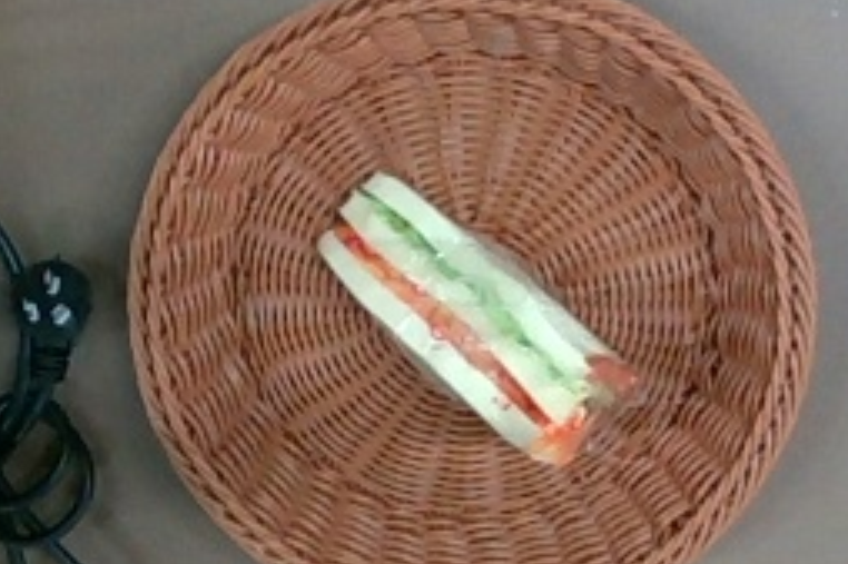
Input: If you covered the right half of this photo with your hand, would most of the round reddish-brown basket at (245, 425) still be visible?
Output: yes
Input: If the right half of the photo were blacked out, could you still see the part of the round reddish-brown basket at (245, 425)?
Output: yes
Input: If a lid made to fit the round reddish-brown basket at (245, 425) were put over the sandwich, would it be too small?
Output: no
